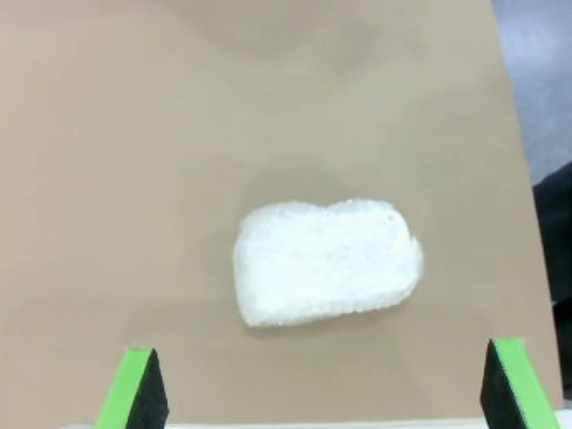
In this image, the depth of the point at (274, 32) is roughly 62.0 cm.
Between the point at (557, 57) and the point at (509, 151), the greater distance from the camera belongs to the point at (557, 57).
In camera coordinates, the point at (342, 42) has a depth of 62.4 cm.
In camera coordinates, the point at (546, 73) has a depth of 180.0 cm.
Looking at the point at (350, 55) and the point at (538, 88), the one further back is the point at (538, 88).
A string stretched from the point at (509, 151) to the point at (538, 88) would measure 133.9 cm.
